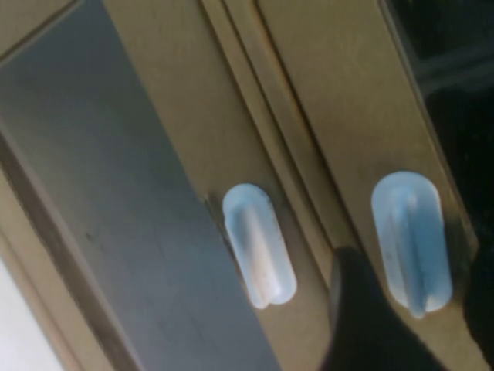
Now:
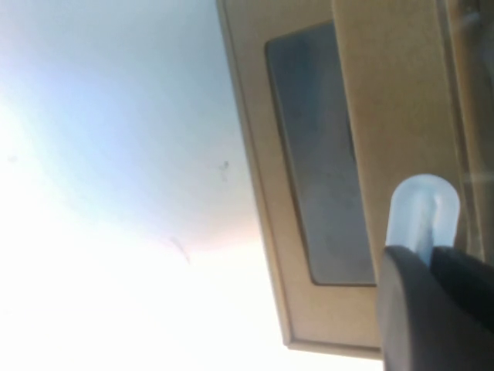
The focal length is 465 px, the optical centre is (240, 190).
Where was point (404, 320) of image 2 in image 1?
on the gripper
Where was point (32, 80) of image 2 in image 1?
out of view
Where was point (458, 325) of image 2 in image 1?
on the gripper
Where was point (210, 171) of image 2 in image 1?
out of view
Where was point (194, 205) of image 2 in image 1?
out of view
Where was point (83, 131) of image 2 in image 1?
out of view
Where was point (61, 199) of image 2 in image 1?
out of view
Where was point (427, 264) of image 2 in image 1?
on the gripper
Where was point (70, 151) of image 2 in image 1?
out of view
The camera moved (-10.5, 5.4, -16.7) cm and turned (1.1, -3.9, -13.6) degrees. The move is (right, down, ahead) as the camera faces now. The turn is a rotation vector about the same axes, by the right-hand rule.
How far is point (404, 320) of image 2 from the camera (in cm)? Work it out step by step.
Same point in image 1: it moves with the camera, so can't triangulate
Depth by eye ≈ 9.6 cm
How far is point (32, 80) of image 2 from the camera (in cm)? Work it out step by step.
Same point in image 1: out of view, so can't triangulate
Depth by eye ≈ 22.6 cm
